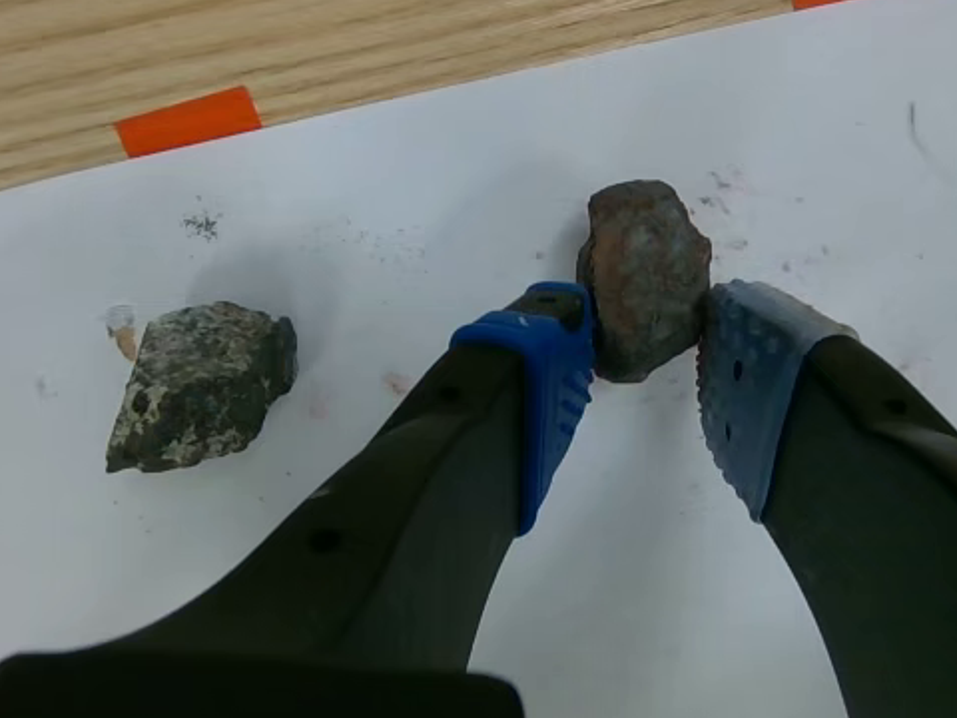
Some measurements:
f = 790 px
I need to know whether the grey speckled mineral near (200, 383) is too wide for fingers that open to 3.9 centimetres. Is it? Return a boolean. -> False
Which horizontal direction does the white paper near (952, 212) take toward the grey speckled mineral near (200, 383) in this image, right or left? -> Left.
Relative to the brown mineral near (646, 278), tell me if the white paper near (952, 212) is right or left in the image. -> Right.
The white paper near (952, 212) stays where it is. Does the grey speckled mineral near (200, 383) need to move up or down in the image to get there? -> Up.
